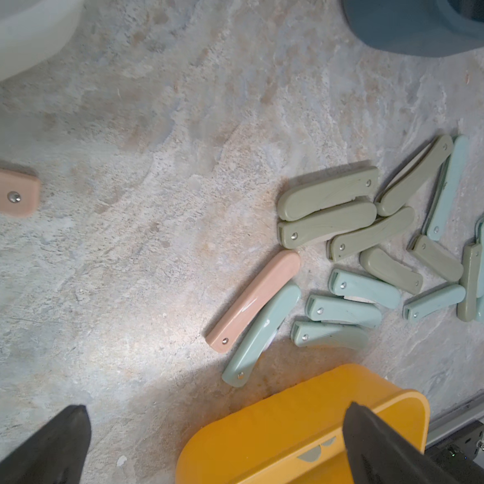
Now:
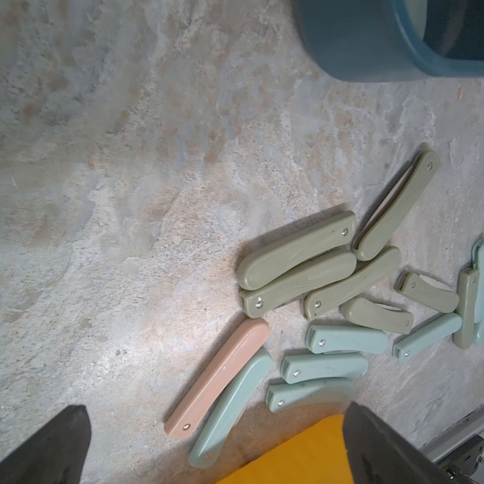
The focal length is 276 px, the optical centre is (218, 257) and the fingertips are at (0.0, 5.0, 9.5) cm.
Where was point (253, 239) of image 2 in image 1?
[292, 178]
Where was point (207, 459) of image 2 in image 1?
[238, 379]
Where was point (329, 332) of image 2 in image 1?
[350, 276]
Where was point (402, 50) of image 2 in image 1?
[432, 12]
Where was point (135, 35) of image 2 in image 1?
out of view
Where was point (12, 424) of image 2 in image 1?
[86, 309]
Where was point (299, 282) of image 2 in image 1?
[327, 222]
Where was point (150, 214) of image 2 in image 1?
[214, 140]
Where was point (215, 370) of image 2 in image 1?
[253, 291]
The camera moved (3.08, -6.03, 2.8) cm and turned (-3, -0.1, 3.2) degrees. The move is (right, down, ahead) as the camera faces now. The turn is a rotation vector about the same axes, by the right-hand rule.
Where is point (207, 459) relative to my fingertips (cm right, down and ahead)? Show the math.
In image 1: (238, 379)
Lens distortion: small
Without the rotation = (238, 379) rotated by (3, 0.1, -3.2) degrees = (244, 361)
Disparity in y = 361 − 459 = -98 px
Pixels from centre = 361 − 257 = 104 px
Depth = (focal length × move down − pixels from centre × move ahead) / disparity = (276 × (-6.03) − 104 × 2.8) / (-98) = (-1664.28 − 291.2) / (-98) = -1955.48 / (-98) = 20.0 cm
Right of the camera ≈ -0.8 cm
Down from the camera ≈ 13.7 cm
Offset = (right, down, depth) − fingertips = (-0.8, 13.7, 20.0) − (0.0, 5.0, 9.5) = (-0.8, 8.7, 10.5) cm
Is that point where the fingertips would close? no
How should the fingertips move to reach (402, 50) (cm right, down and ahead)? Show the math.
In image 1: (432, 12)
Lens distortion: small, but non-square pixels can throw off triangulation
Estimated depth ≈ 11.5 cm
Right of the camera ≈ 7.7 cm
Down from the camera ≈ -8.1 cm
Offset = (right, down, depth) − fingertips = (7.7, -8.1, 11.5) − (0.0, 5.0, 9.5) = (7.7, -13.1, 2.0) cm
Is that point where the fingertips would close? no
